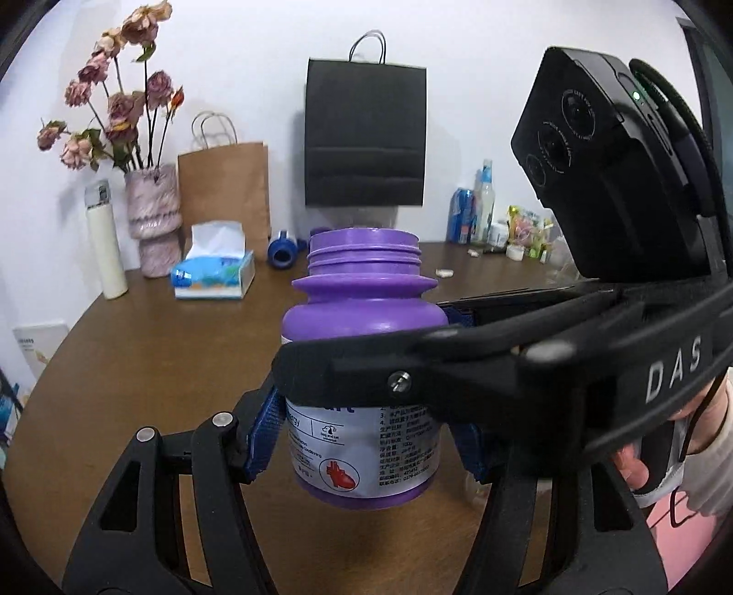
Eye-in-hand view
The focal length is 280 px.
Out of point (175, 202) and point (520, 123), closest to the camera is point (520, 123).
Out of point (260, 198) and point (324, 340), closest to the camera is point (324, 340).
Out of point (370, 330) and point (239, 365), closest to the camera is point (370, 330).
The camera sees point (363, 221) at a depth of seventy-two centimetres.
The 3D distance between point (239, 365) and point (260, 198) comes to thirty-nine centimetres.
